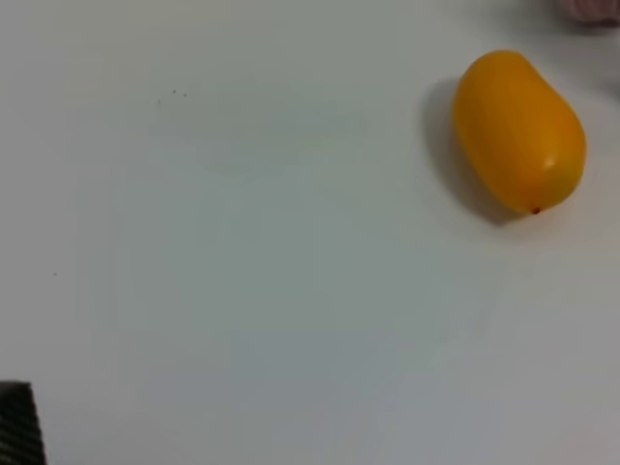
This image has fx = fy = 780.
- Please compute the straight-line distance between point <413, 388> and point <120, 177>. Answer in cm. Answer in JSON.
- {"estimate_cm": 21.8}
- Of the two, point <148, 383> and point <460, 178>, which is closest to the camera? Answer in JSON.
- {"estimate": "point <148, 383>"}
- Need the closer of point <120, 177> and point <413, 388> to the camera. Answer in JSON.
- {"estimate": "point <413, 388>"}
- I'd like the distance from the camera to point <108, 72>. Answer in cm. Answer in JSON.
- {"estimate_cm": 53.4}
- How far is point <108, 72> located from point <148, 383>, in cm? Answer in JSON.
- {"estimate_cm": 23.4}
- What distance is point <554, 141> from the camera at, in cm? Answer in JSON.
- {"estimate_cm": 42.7}
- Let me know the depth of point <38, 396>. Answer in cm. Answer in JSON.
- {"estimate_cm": 39.7}
